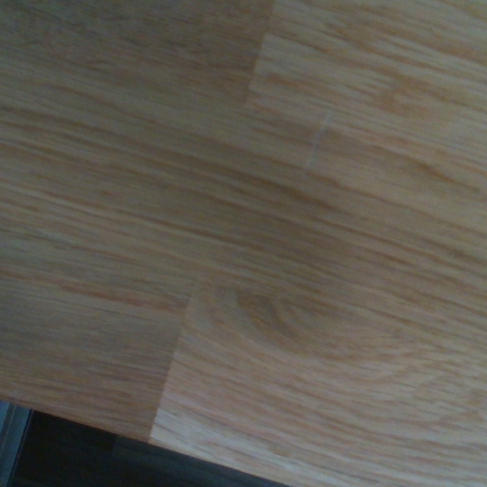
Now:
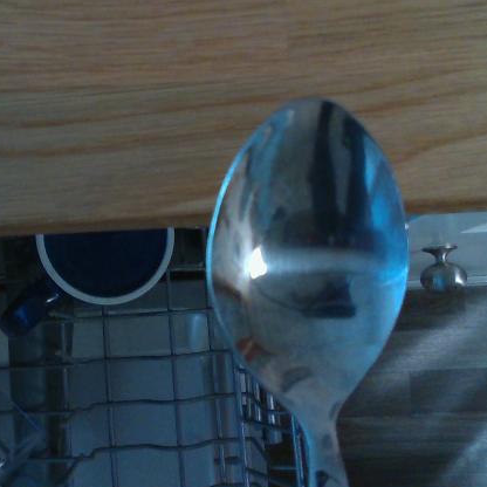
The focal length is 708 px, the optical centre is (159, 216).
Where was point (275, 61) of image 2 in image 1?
out of view
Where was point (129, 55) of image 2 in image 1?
out of view
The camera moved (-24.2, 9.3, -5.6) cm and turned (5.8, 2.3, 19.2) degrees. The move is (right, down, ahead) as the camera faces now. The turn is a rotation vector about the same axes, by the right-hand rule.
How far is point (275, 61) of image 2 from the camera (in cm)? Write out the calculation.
Match in image 1: out of view, so can't triangulate
Depth: about 26.1 cm
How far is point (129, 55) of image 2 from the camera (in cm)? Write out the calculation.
Match in image 1: out of view, so can't triangulate
Depth: about 26.1 cm
